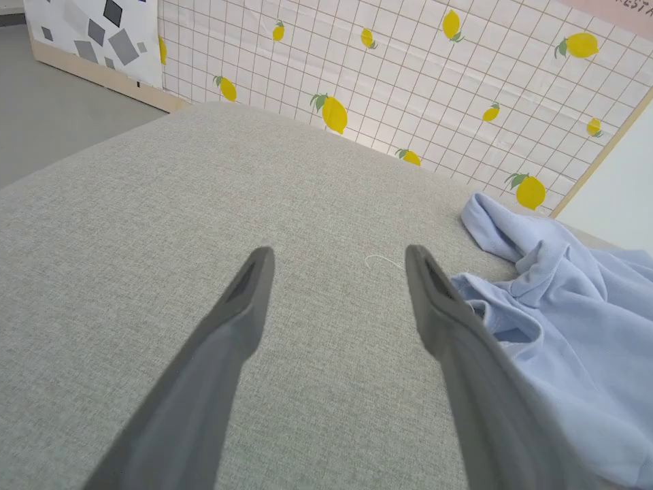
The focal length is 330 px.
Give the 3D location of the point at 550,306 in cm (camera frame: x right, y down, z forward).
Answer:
(16.9, 4.6, 24.7)

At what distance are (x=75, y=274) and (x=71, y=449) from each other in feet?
0.336

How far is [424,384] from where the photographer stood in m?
0.206

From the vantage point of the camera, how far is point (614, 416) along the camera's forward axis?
7.89 inches

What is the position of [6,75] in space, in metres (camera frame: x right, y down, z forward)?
(-1.069, -0.565, 1.031)

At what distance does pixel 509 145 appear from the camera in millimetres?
846

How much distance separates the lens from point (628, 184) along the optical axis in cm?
97.0

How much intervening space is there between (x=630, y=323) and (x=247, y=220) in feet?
0.952

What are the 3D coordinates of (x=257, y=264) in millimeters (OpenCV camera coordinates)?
(-21, 6, 103)

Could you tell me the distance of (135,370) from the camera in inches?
6.85

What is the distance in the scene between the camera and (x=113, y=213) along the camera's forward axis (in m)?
0.250

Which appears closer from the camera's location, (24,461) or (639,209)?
(24,461)

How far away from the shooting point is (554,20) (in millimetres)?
671

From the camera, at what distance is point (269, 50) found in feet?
2.873

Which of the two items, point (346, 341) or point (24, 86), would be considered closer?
point (346, 341)

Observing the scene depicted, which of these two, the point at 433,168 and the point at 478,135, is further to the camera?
the point at 433,168

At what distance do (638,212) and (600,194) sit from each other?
0.145 m

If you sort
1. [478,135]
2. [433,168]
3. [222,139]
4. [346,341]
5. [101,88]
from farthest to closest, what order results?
[101,88] > [433,168] > [478,135] > [222,139] > [346,341]

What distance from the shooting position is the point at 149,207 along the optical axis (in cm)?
26.2

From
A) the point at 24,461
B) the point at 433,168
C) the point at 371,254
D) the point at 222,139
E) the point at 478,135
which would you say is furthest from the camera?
the point at 433,168

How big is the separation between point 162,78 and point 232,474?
3.846 ft

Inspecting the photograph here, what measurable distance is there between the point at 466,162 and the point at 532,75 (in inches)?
9.77

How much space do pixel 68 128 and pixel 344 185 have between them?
0.981 metres
